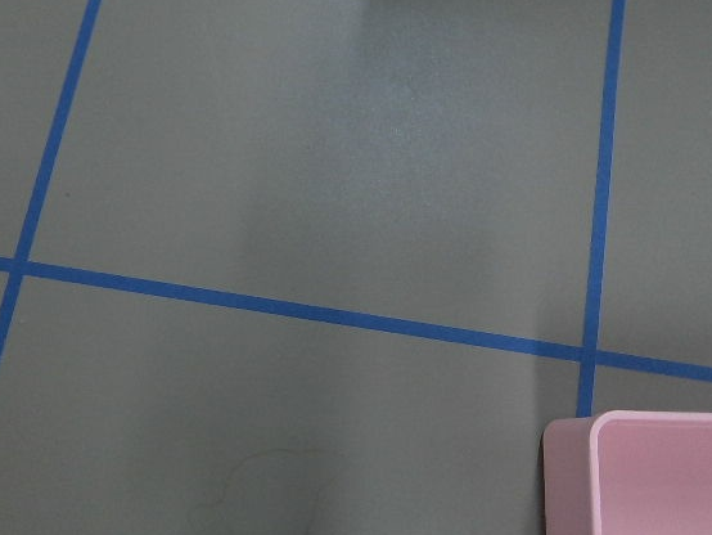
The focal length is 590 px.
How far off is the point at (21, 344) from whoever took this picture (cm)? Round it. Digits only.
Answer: 40
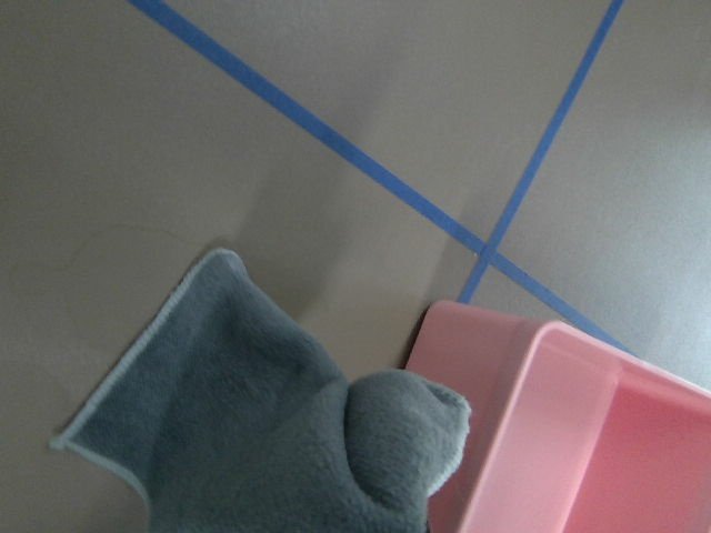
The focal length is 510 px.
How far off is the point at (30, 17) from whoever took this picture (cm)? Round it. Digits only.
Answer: 23
